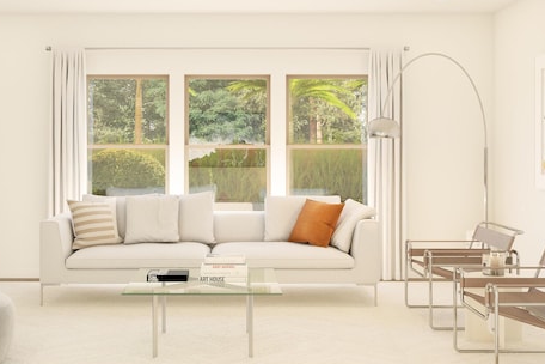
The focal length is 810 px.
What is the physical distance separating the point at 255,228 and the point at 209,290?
2.46 metres

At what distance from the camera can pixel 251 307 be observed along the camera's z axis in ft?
17.2

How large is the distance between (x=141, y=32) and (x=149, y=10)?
0.32m

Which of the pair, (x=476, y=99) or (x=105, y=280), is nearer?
(x=105, y=280)

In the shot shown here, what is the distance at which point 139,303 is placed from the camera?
688 centimetres

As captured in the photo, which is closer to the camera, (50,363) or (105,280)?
(50,363)

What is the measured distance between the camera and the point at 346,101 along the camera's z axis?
27.6ft

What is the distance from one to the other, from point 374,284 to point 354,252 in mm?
331

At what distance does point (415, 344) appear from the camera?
5560mm

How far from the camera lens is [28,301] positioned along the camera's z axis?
6.92 m

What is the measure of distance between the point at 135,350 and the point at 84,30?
13.2ft

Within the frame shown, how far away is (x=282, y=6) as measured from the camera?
7771mm

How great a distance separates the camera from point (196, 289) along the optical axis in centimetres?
516

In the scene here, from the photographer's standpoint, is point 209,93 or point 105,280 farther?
point 209,93

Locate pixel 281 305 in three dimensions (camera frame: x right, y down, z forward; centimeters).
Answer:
(7, 104, 682)

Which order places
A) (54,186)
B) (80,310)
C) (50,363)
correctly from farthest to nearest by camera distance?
(54,186) → (80,310) → (50,363)

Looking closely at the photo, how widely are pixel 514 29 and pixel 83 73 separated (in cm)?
424

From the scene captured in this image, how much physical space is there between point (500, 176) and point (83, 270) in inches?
166

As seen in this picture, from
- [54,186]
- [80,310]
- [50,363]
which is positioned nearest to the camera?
[50,363]

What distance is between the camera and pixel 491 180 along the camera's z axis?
8370 millimetres

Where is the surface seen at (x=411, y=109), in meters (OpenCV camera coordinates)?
(1.42, -0.74, 8.32)

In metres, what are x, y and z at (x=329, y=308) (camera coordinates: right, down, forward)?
(0.47, 1.05, 6.77)

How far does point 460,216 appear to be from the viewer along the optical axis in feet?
27.5
